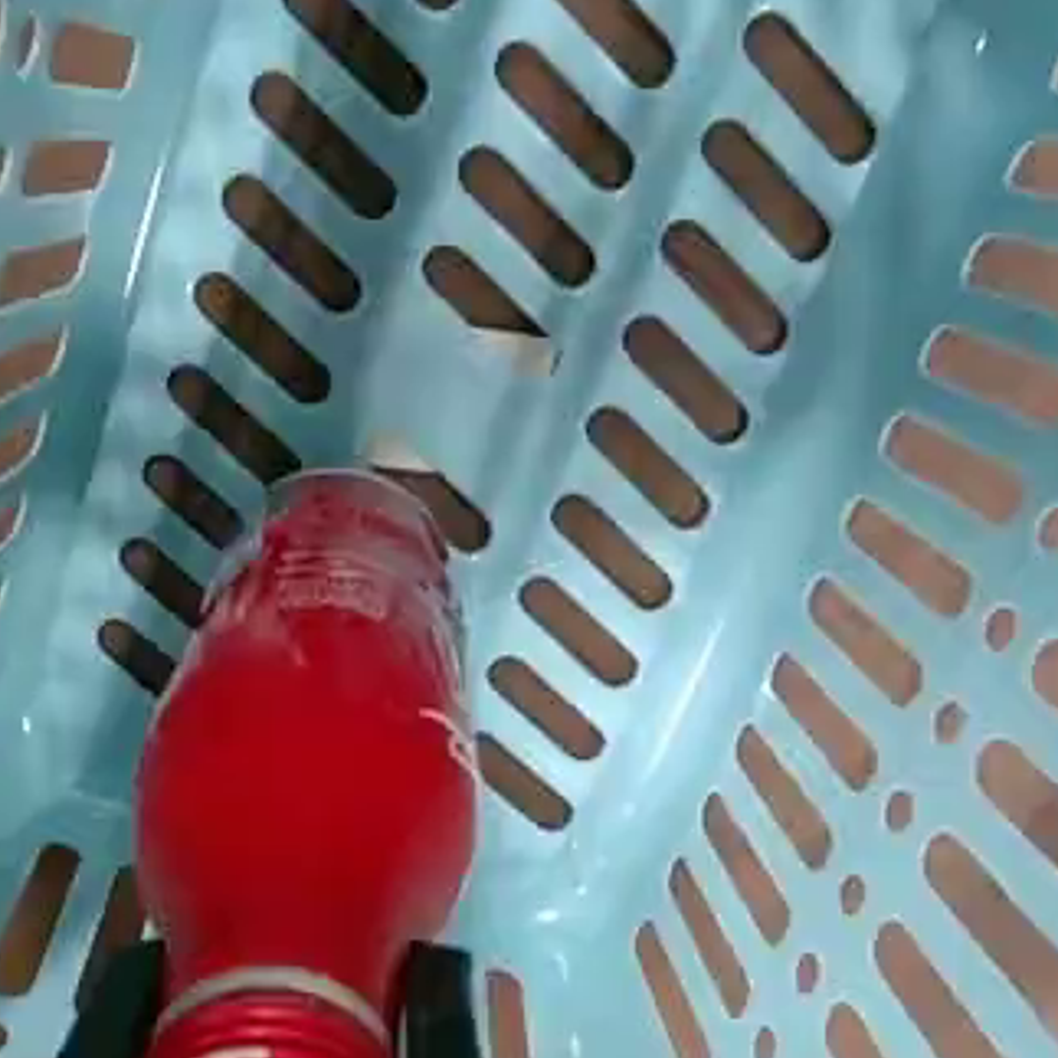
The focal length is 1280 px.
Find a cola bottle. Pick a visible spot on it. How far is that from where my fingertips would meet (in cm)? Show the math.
Where the fingertips would meet: at (292, 1017), depth ≈ 15.6 cm
Cola bottle: at (289, 781), depth ≈ 16.4 cm
Ahead = object depth − fingertip depth = 16.4 − 15.6 = 0.8 cm
Right of the fingertips ≈ -0.1 cm
Down from the fingertips ≈ -2.8 cm
Distance = √(ahead² + right² + down²) = √(0.8² + (-0.1)² + (-2.8)²) = 2.9 cm
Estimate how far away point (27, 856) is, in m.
0.305
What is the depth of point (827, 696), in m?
0.271
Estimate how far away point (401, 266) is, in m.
0.285
